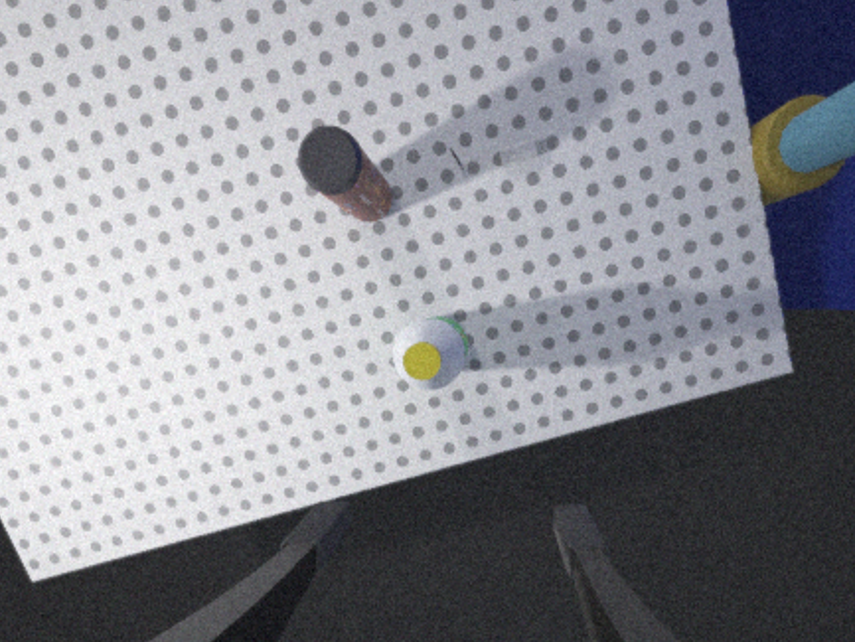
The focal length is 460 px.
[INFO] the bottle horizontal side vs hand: left
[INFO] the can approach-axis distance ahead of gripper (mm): 259
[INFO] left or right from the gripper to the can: left
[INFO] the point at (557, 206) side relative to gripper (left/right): right
